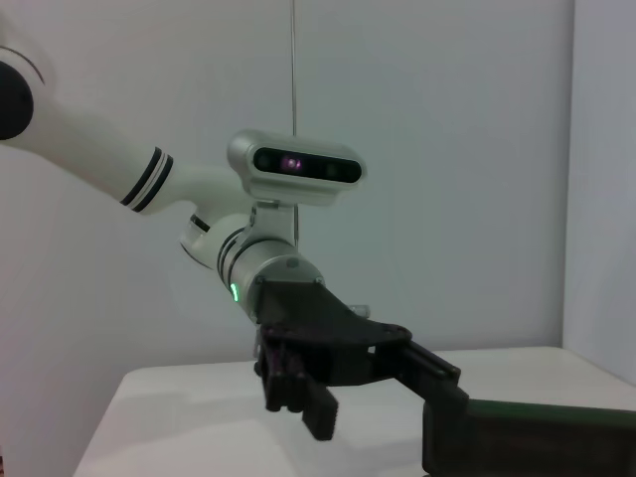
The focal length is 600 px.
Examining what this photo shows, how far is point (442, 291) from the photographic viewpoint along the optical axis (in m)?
0.84

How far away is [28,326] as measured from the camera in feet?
2.46

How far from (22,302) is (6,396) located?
125mm

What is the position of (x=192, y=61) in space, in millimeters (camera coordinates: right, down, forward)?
(-159, -214, 725)

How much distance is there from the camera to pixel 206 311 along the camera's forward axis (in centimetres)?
78.5

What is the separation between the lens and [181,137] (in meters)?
0.74

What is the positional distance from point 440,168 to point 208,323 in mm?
370

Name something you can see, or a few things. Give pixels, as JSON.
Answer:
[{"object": "case", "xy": [556, 415]}]

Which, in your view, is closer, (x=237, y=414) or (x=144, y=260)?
(x=237, y=414)

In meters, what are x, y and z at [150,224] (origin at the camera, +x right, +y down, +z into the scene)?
(-0.217, -0.020, 0.753)

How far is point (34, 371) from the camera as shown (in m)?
0.76

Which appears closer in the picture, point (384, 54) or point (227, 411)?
point (227, 411)

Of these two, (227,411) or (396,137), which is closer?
(227,411)

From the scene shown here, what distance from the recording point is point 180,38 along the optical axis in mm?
718

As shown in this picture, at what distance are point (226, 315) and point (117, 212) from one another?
18.9 cm

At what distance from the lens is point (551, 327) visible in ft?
2.87

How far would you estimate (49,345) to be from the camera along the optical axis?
0.76m

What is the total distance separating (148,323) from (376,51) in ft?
1.48
